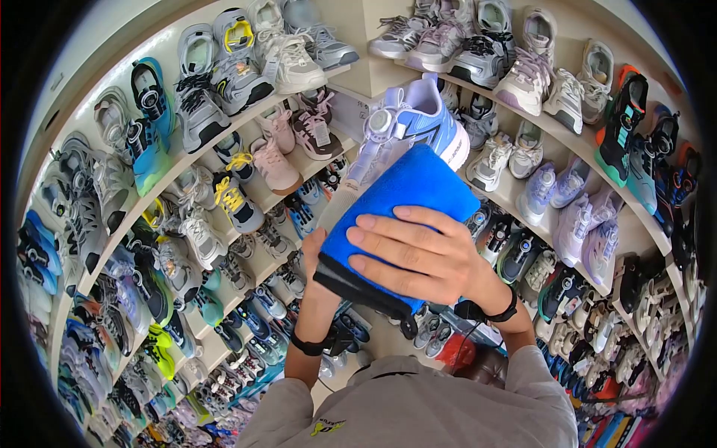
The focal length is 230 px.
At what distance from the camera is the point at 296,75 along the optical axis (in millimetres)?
362

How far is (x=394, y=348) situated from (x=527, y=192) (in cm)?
131.4

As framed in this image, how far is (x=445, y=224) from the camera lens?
0.617 ft

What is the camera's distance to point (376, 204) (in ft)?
0.621

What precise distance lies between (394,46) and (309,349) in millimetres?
681

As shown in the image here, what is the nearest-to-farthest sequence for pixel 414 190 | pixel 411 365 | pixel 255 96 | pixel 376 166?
pixel 414 190 < pixel 376 166 < pixel 255 96 < pixel 411 365

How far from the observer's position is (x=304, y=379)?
1.210 ft

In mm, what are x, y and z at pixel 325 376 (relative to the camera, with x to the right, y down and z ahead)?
(-250, 961, 1266)

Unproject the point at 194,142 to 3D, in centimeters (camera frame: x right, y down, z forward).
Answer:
(-28.6, -14.8, 28.8)

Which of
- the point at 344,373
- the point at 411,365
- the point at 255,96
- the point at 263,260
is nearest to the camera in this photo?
the point at 255,96

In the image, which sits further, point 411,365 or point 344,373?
point 344,373

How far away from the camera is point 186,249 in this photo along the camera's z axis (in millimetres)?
538

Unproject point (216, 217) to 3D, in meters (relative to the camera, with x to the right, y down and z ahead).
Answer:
(-0.448, -0.037, 0.595)

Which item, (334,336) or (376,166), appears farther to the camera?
(334,336)

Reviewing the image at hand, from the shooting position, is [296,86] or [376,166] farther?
[296,86]

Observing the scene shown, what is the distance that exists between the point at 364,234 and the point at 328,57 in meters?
0.440

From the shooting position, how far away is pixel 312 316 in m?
0.330

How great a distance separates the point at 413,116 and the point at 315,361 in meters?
0.419

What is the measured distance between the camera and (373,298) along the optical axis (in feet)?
0.600

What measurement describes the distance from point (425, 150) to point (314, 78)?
0.314 meters

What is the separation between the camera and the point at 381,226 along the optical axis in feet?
0.606

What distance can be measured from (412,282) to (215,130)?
0.378m

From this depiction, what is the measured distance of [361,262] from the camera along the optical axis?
185 millimetres
